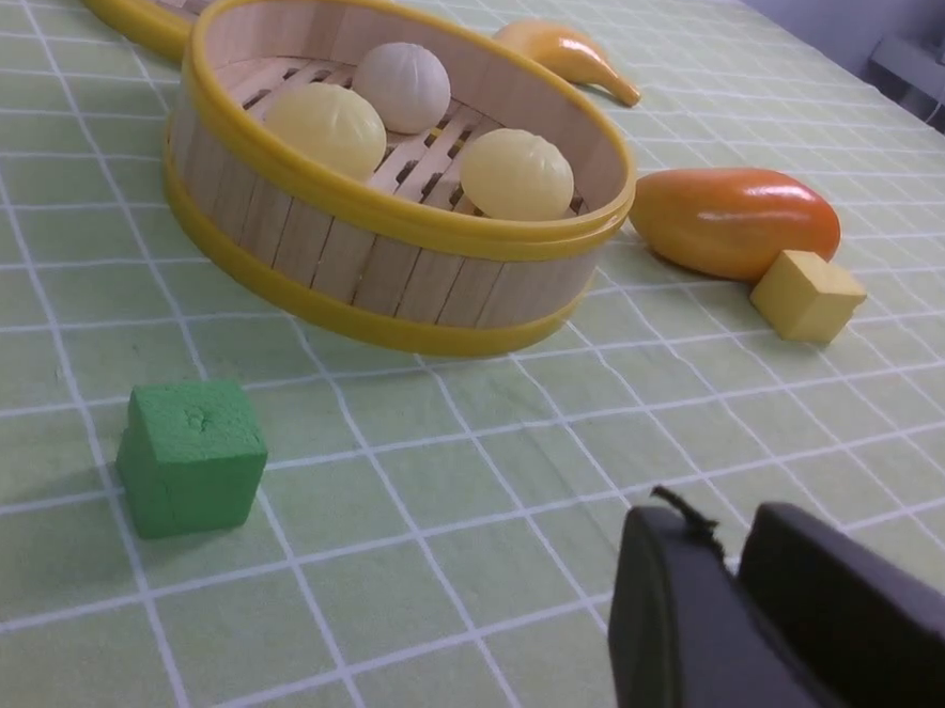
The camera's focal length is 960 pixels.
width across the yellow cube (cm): 4.7
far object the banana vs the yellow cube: banana
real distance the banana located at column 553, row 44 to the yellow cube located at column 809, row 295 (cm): 26.8
